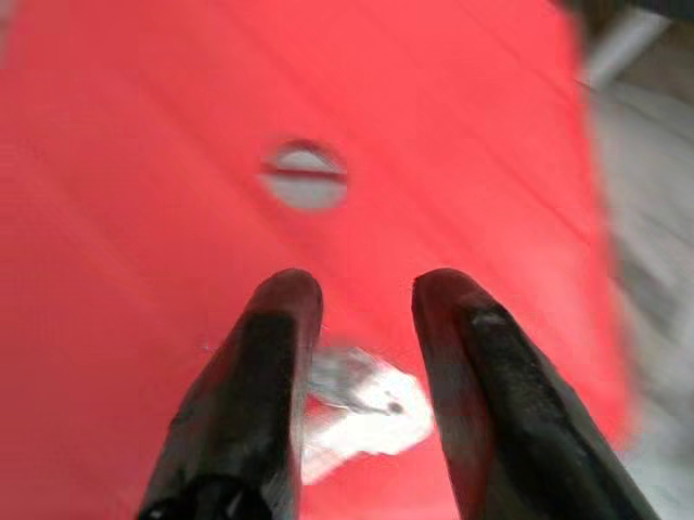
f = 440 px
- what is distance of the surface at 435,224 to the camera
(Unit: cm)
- Around 16.8cm.
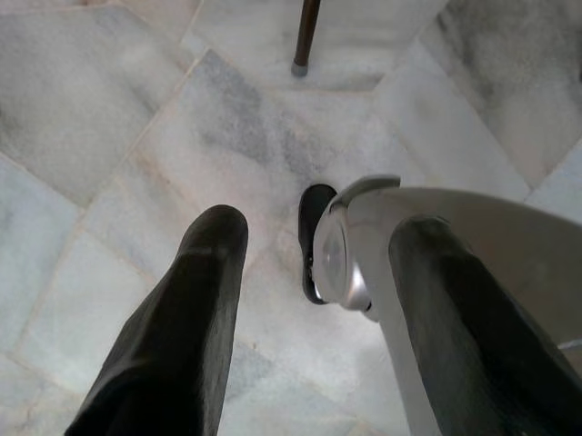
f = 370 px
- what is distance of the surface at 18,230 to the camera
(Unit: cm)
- Around 60.5cm.
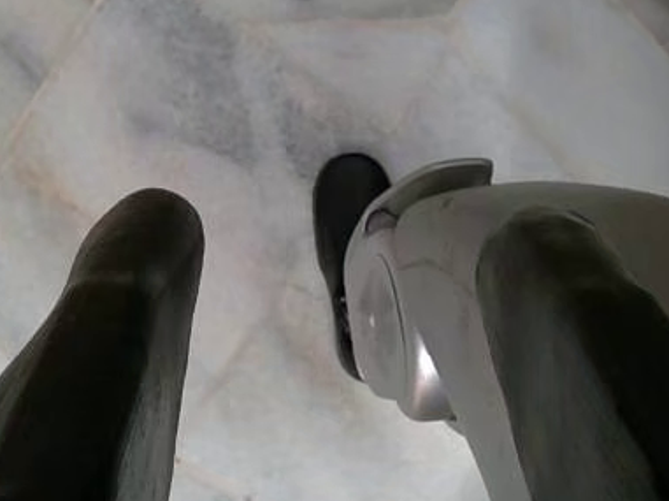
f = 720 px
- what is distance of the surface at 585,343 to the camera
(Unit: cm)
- Around 7.5cm.
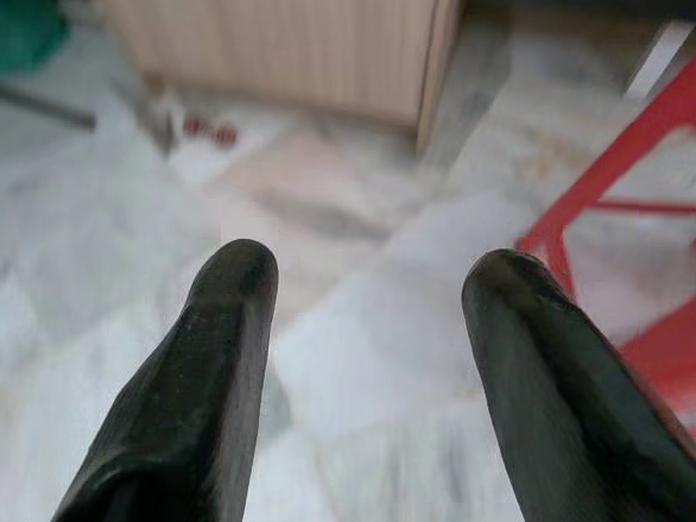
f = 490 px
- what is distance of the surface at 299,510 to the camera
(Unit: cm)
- Around 63.2cm.
